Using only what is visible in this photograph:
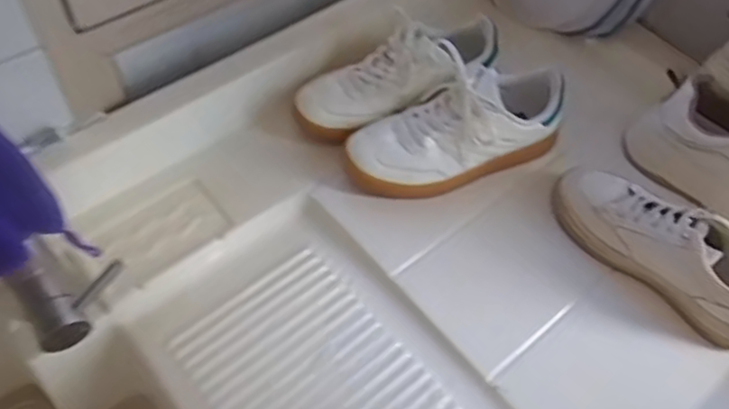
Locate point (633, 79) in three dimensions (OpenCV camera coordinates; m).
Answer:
(0.347, -0.161, 0.822)

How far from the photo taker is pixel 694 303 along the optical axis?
58.9cm

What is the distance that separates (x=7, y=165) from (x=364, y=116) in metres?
0.364

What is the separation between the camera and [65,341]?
50.4 centimetres

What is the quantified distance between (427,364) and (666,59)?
1.698ft

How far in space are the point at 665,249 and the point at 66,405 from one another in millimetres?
575

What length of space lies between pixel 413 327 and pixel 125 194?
0.308 meters

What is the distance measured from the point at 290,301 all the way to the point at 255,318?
3.8 centimetres

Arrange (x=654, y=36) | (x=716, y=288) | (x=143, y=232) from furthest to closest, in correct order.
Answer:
(x=654, y=36), (x=143, y=232), (x=716, y=288)

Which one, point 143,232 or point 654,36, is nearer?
point 143,232

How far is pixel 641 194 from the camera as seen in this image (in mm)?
626

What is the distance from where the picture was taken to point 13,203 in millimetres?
412

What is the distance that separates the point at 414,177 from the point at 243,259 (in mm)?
191

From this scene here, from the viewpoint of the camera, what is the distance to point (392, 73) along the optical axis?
2.237ft

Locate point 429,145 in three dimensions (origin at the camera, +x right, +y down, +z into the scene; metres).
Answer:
(0.066, -0.060, 0.646)

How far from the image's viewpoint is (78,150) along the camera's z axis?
2.003 ft

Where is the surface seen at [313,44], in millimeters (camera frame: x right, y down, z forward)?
(-62, -193, 770)

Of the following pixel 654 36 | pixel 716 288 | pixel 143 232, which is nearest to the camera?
pixel 716 288

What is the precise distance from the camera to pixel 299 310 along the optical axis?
0.604 meters

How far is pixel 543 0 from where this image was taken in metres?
0.822

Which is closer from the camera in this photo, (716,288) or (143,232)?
(716,288)

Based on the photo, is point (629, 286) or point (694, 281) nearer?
point (694, 281)

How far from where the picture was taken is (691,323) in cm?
60.7
